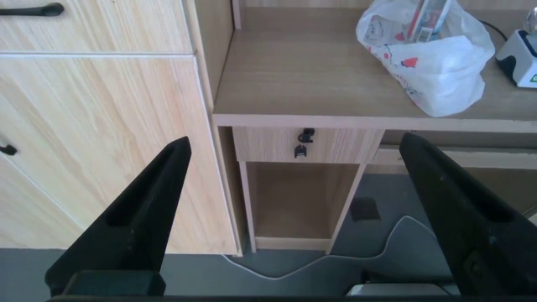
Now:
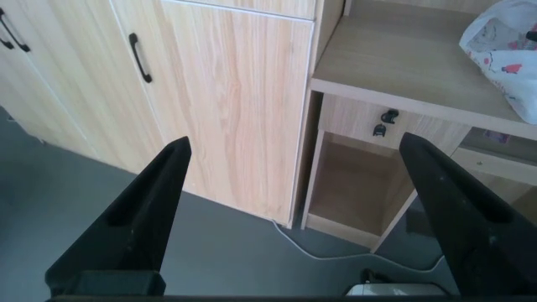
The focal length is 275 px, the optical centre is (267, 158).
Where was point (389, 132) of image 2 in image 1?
[310, 151]
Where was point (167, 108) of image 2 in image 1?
[53, 176]
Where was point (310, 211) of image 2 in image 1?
[256, 235]
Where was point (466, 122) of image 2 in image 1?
[379, 126]
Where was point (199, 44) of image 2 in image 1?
[63, 100]
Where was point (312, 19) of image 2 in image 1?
[192, 53]
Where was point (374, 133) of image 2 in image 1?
[296, 155]
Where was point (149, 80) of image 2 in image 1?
[13, 151]
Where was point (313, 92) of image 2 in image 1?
[220, 128]
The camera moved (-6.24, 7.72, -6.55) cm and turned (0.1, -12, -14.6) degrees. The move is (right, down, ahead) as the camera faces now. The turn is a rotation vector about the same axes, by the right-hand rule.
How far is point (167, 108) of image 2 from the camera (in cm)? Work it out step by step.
Match in image 1: (53, 176)
Lens distortion: small
Corrected for the turn = (53, 176) rotated by (-0.1, 12, 14.6) degrees = (135, 133)
Disparity in x = 135 - 167 = -32 px
Pixels from centre = 135 - 267 = -132 px
Depth = (focal length * move right - pixels from centre * move ahead) / disparity = (275 * (-6.24) - (-132) * (-6.55)) / (-32) = (-1716 - 864.6) / (-32) = -2580.6 / (-32) = 80.6 cm
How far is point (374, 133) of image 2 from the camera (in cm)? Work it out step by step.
Match in image 1: (296, 155)
Lens distortion: small
Corrected for the turn = (296, 155) rotated by (-0.1, 12, 14.6) degrees = (356, 171)
Disparity in y = 171 - 133 = 38 px
Pixels from centre = 171 - 158 = 13 px
Depth = (focal length * move down - pixels from centre * move ahead) / disparity = (275 * 7.72 - 13 * (-6.55)) / 38 = (2123 - (-85.15)) / 38 = 2208.15 / 38 = 58.1 cm
